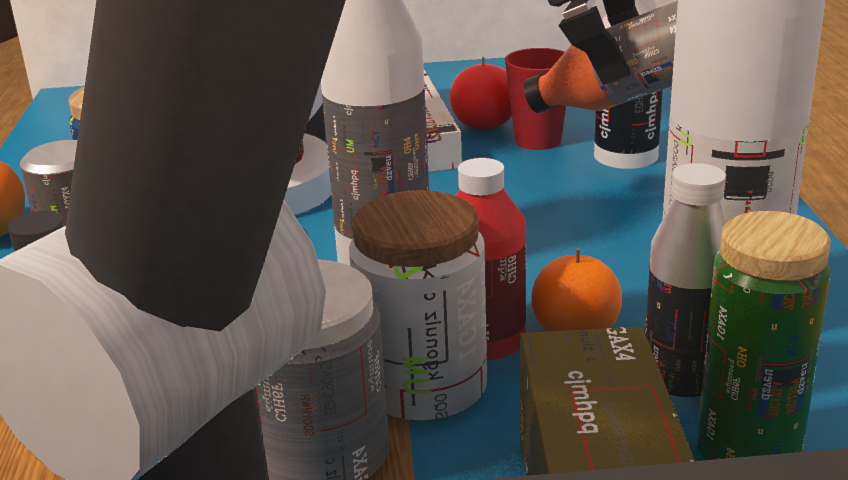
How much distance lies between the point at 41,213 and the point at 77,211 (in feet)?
0.89

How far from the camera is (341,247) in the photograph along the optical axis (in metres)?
0.84

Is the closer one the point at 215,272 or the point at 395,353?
the point at 215,272

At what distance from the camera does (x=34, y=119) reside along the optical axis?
3.897 ft

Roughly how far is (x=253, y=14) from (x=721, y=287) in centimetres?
35.4

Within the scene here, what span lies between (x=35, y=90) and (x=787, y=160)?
0.92 metres

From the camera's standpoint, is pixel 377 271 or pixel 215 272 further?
pixel 377 271

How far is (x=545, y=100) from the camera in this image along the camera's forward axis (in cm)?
87.9

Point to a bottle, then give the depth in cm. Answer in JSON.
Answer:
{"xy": [685, 281], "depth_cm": 63.3}

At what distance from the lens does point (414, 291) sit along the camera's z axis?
632 mm

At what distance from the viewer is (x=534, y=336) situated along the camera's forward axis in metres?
0.62

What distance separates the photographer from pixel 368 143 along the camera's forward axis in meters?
0.78

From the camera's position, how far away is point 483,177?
0.69 meters

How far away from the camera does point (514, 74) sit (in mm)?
1020

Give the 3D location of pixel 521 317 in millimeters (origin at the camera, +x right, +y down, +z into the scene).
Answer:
(67, 53, 742)

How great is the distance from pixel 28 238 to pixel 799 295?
1.380ft

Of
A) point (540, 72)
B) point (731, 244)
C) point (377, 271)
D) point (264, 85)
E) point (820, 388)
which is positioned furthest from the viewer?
point (540, 72)

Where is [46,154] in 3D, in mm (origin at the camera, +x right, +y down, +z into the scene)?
(-264, -60, 751)
